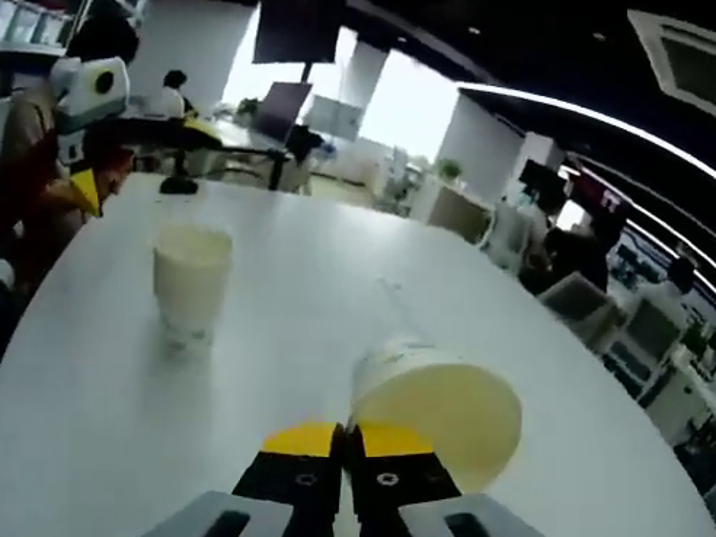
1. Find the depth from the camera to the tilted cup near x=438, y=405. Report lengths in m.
About 0.109m.
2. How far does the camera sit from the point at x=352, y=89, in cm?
About 460.2cm.
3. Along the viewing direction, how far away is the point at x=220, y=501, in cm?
About 5.0cm.
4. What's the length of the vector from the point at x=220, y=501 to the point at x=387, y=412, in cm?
About 7.1cm.
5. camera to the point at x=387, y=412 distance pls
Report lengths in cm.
About 10.7cm.
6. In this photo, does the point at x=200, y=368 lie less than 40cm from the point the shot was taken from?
Yes.
